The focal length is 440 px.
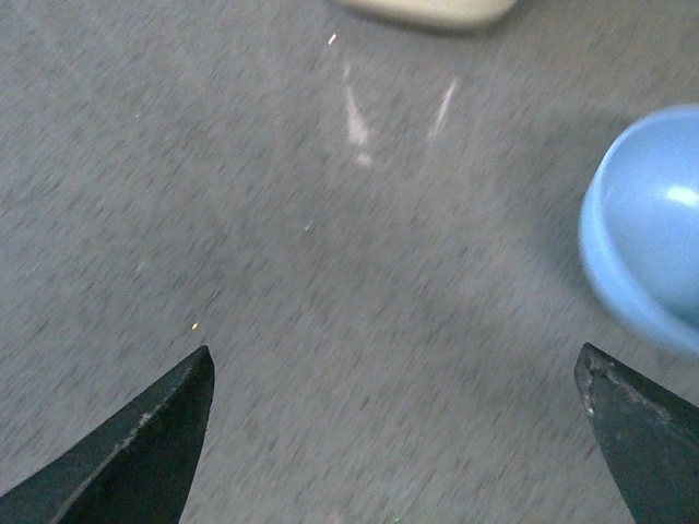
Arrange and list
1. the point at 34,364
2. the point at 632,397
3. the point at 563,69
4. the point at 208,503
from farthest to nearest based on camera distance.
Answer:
1. the point at 563,69
2. the point at 34,364
3. the point at 208,503
4. the point at 632,397

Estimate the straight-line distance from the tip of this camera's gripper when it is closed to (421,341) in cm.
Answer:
14.9

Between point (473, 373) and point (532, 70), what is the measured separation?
0.236 meters

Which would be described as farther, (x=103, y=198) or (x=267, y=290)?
(x=103, y=198)

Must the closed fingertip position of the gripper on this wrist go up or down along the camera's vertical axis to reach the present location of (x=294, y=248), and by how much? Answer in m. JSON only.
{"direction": "up", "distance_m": 0.034}

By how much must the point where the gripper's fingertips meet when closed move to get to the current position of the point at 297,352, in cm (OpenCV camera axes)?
(-3.8, 2.5, 14.2)

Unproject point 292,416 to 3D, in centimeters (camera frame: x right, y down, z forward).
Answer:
(-3.0, 7.8, 23.0)

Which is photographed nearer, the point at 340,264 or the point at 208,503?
the point at 208,503

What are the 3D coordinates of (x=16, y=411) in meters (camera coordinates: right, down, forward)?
(-0.178, 0.076, 0.231)

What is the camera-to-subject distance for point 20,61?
0.330 meters

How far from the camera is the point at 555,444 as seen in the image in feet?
0.736

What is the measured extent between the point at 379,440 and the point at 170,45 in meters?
0.325

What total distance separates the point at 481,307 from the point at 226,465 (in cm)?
16.3

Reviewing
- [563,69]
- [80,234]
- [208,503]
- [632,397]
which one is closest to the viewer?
[632,397]

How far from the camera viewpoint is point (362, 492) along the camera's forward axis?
0.216 m

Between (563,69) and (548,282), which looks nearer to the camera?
(548,282)

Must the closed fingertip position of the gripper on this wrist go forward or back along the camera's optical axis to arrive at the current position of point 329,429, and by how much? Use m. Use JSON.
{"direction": "forward", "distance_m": 0.126}

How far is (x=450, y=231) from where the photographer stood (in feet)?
0.894

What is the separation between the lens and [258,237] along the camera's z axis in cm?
27.1

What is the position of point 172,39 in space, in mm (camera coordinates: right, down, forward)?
(-139, -179, 339)

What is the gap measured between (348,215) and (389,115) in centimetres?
8.7

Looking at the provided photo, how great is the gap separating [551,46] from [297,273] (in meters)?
0.268

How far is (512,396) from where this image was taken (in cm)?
23.4

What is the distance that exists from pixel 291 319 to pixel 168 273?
80mm

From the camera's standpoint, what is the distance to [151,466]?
73 millimetres

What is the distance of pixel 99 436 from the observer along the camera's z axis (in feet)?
0.227

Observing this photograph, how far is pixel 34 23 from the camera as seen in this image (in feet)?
1.132
